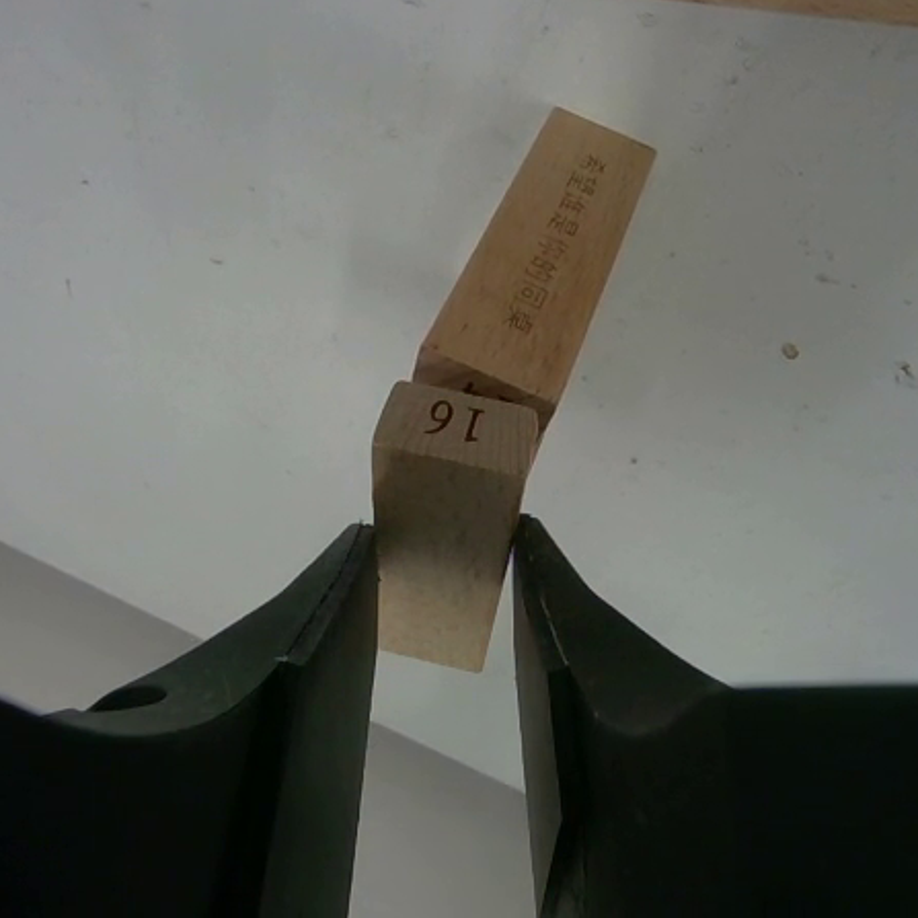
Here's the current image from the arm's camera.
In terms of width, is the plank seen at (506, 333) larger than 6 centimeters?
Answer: No.
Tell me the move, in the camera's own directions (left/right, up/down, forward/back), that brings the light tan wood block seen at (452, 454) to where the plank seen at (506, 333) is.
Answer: Right 0.9 centimeters, then up 2.0 centimeters, then forward 1.1 centimeters.
